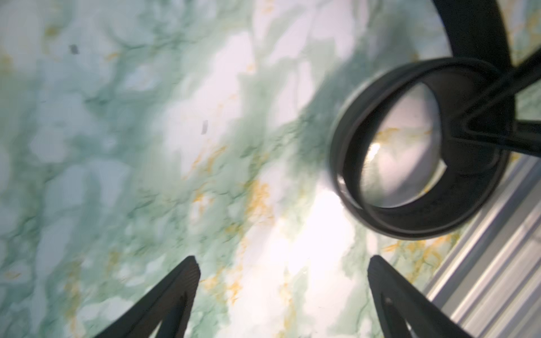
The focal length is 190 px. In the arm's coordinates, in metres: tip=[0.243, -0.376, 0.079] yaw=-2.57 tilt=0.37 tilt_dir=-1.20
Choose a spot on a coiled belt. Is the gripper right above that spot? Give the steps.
Coiled belt: at (424, 225)
Where the gripper would land: (273, 214)
Offset right in the image ≈ 0.116 m
Offset up in the image ≈ -0.004 m
Image right, in the arm's axes = (cos(yaw), sin(yaw)) = (cos(-2.57), sin(-2.57)) = (-0.841, -0.541)
Image up, in the arm's axes = (-sin(yaw), cos(yaw)) = (0.541, -0.841)
Move = offset right × image right + offset up × image up = 0.116 × (-0.841, -0.541) + (-0.004) × (0.541, -0.841) = (-0.100, -0.059) m
Target = tip + move = (0.243, -0.376) + (-0.100, -0.059) = (0.143, -0.435) m
Length of the move = √((-0.100)² + (-0.059)²) = 0.116 m
Lined up (within 0.02 m)? 0.116 ≥ 0.02, so no
